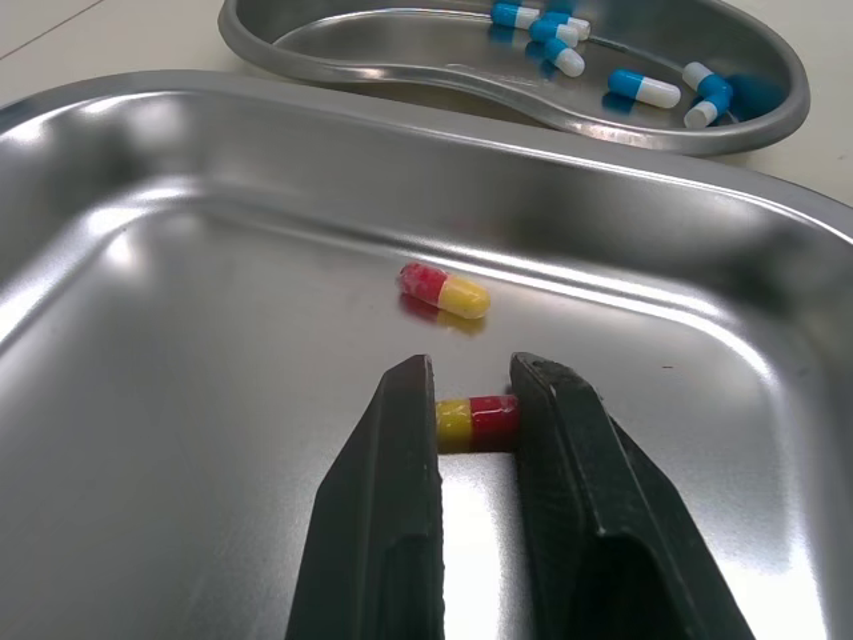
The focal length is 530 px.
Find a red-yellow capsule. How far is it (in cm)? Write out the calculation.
Pixel: (455, 294)
Opposite edges: (399, 273), (488, 307)
Size in the image = √((488 − 399)² + (307 − 273)²) = 95 px
True size ≈ 2.1 cm
Depth = focal length × true size / size in the image = 530 × 2.1 / 95 = 11.7 cm
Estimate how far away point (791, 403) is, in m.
0.102
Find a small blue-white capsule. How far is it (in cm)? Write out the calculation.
Pixel: (627, 83)
Opposite edges: (609, 78), (679, 100)
Size in the image = √((679 − 609)² + (100 − 78)²) = 73 px
True size ≈ 2.4 cm
Depth = focal length × true size / size in the image = 530 × 2.4 / 73 = 17.4 cm
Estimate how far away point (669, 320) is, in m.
0.119
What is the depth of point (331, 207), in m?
0.133
